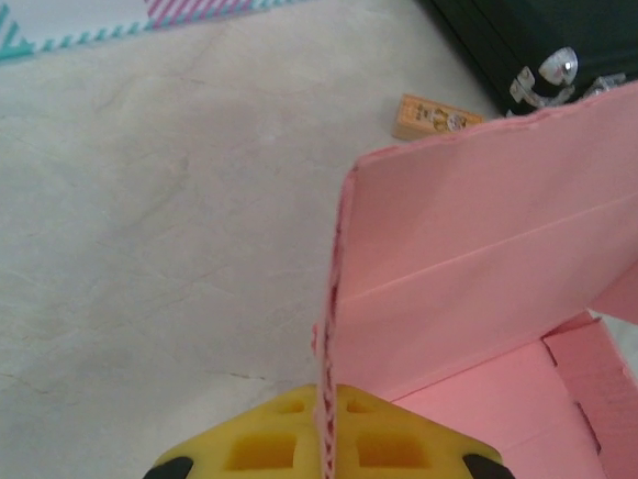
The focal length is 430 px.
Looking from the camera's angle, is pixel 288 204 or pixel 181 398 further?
pixel 288 204

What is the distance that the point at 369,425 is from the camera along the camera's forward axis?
7.1 cm

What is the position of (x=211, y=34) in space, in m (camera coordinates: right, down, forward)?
(-0.081, -0.155, 0.327)

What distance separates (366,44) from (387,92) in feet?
0.174

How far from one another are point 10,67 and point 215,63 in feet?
0.438

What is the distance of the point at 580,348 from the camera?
0.221 m

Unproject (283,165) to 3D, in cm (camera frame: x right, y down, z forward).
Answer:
(-2.3, -4.8, 28.0)

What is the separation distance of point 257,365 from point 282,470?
0.544ft

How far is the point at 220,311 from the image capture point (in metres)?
0.230

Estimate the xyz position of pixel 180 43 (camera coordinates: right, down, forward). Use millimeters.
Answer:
(-102, -144, 318)

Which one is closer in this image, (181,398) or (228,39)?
(181,398)

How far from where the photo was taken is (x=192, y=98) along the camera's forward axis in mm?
296

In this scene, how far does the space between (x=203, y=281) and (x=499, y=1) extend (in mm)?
268

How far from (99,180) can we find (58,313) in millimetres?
83

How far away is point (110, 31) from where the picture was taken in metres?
0.325

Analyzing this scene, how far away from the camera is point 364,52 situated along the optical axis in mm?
340

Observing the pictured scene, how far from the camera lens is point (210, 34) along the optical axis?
32.7 centimetres

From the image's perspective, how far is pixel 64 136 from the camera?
26.8 centimetres

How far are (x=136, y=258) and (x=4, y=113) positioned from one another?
0.444 feet

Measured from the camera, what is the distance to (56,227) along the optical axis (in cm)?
24.0

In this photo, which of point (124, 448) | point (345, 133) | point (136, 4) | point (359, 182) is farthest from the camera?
point (136, 4)

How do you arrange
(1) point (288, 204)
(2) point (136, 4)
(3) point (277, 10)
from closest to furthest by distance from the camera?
1. (1) point (288, 204)
2. (2) point (136, 4)
3. (3) point (277, 10)

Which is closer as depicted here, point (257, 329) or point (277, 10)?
point (257, 329)
